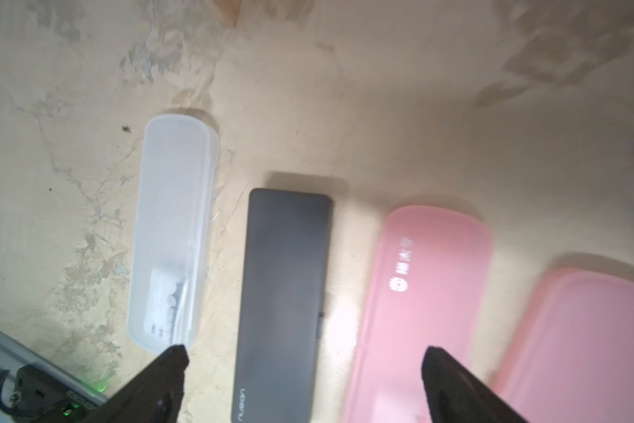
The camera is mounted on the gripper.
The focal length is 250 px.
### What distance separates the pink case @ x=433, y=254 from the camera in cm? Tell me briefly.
The depth of the pink case @ x=433, y=254 is 17.9 centimetres.

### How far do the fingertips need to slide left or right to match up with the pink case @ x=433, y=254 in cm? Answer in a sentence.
The sideways correction needed to align the end effector with the pink case @ x=433, y=254 is 9.1 centimetres right.

